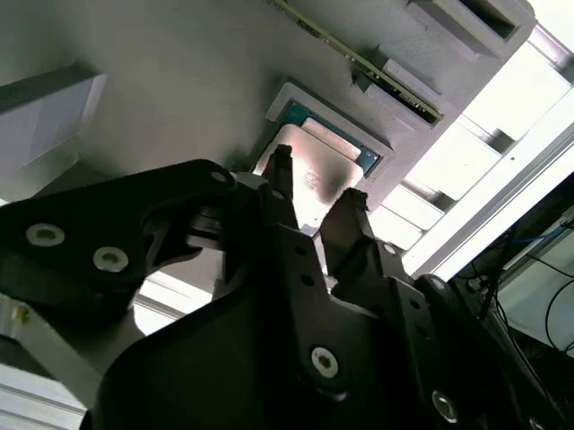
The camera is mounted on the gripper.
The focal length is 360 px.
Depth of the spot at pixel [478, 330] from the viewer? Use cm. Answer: I'd estimate 10 cm.
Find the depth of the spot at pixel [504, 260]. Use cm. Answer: About 99 cm.
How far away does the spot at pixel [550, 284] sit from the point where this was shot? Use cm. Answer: Roughly 114 cm from the viewpoint.
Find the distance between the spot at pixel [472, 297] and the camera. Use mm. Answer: Looks like 1219 mm.
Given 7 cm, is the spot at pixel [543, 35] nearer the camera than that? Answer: nope
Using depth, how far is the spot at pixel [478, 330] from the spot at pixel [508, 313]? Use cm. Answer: Somewhere around 136 cm.
